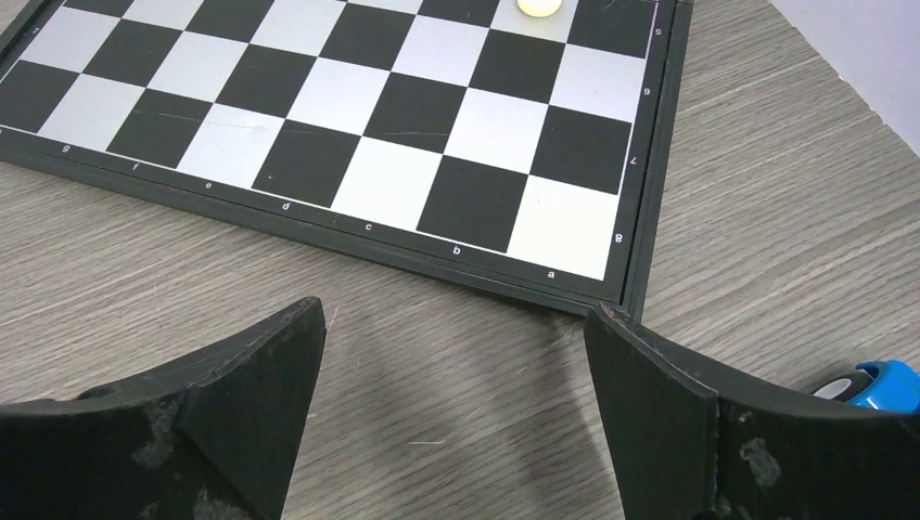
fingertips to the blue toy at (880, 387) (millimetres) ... 133
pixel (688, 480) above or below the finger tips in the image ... below
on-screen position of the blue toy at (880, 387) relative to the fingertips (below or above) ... below
